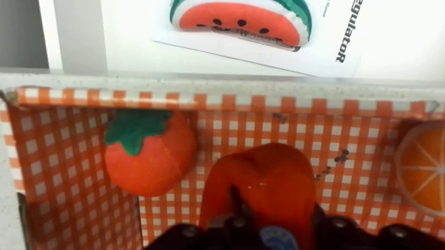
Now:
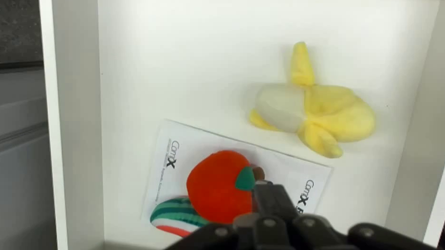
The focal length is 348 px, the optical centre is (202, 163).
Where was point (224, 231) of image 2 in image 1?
on the gripper
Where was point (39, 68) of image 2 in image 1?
out of view
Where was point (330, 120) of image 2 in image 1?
out of view
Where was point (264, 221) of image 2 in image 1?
on the gripper
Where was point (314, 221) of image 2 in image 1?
on the gripper
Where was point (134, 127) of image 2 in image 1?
out of view
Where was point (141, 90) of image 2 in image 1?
out of view
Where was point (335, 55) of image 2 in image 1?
out of view
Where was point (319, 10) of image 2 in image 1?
out of view
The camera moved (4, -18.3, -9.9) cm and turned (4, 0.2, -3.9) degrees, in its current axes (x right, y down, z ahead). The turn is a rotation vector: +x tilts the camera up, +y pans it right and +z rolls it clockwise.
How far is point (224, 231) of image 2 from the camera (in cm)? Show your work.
Same point in image 1: it moves with the camera, so can't triangulate
Depth ≈ 12.0 cm
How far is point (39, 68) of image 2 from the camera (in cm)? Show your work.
Same point in image 1: out of view, so can't triangulate
Depth ≈ 95.9 cm
